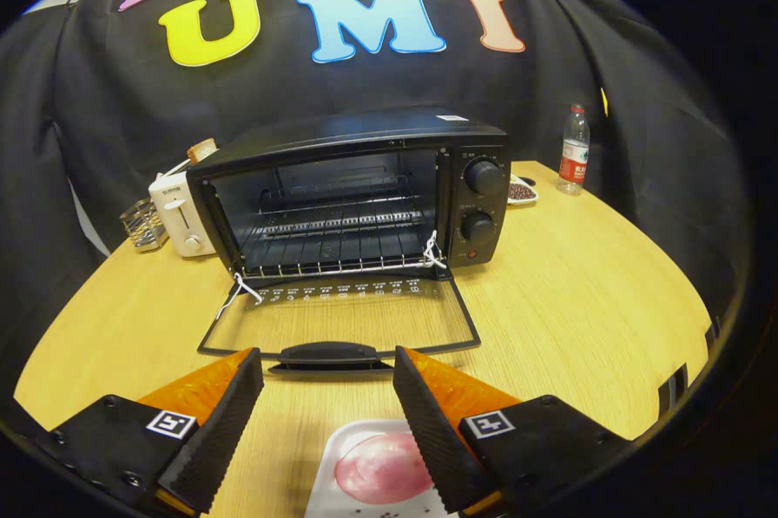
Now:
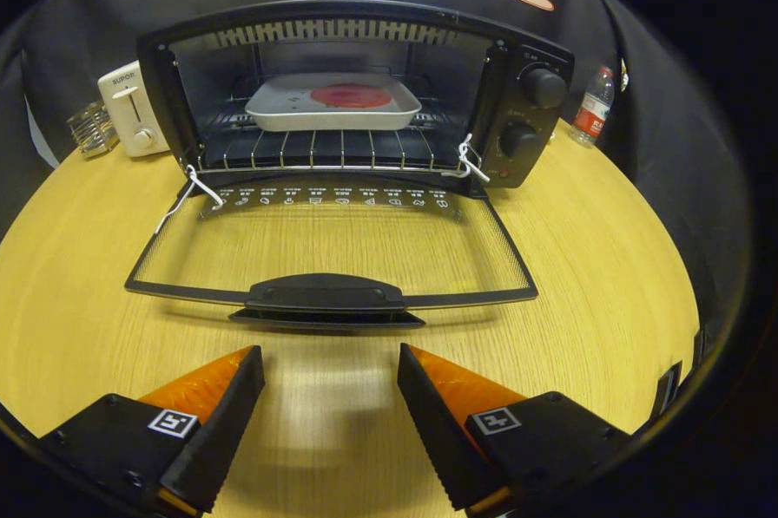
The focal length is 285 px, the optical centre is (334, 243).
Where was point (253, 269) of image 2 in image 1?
[285, 342]
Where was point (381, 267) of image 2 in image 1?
[375, 337]
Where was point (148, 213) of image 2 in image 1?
[204, 304]
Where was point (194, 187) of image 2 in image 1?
[240, 289]
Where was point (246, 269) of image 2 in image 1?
[280, 342]
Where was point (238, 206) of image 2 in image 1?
[272, 301]
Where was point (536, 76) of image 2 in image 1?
[475, 171]
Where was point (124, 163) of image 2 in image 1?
[176, 260]
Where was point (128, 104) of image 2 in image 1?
[178, 214]
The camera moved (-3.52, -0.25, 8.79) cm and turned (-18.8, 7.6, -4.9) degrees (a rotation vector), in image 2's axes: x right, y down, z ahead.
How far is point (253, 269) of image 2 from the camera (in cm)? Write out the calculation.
Same point in image 1: (285, 342)
Lens distortion: too large to triangulate
Depth by eye: about 20.0 cm
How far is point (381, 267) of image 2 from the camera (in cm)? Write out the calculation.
Same point in image 1: (375, 337)
Lens distortion: too large to triangulate
Depth by eye: about 19.7 cm
